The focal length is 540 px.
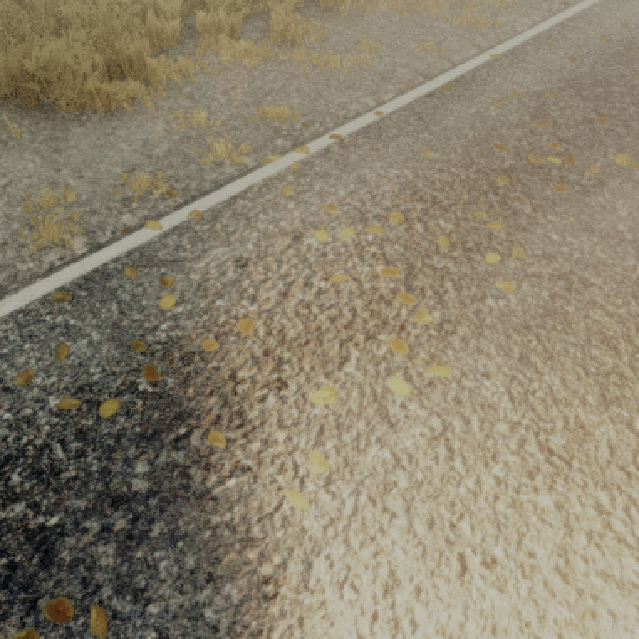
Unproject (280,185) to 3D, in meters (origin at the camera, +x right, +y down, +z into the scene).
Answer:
(-0.39, -1.24, 5.09)

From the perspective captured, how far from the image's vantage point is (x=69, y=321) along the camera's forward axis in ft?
12.0

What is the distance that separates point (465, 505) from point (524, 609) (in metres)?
0.57

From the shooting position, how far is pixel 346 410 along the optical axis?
11.3 feet

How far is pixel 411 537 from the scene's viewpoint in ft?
9.64

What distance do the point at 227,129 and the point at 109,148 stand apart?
129 cm

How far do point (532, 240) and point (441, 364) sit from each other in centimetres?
174

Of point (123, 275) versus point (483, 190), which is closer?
point (123, 275)

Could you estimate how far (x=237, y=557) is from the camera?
2710mm

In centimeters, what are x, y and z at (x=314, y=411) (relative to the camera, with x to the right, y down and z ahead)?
(-5, 59, 339)

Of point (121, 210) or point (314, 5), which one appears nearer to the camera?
point (121, 210)

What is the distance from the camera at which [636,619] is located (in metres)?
2.86

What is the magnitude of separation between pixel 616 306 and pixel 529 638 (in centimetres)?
270

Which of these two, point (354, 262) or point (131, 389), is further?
point (354, 262)

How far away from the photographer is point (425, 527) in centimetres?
299

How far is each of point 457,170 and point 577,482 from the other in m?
3.28

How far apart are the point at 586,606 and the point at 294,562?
59.1 inches

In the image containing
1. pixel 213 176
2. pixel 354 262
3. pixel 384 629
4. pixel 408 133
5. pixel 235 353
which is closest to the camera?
pixel 384 629

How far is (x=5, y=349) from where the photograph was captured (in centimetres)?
342

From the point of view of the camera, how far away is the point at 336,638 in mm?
2541

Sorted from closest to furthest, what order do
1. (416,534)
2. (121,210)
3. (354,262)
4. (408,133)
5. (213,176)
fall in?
1. (416,534)
2. (354,262)
3. (121,210)
4. (213,176)
5. (408,133)

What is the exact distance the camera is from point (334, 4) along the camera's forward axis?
864cm

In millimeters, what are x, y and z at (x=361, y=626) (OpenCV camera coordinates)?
(196, 1506, 2595)
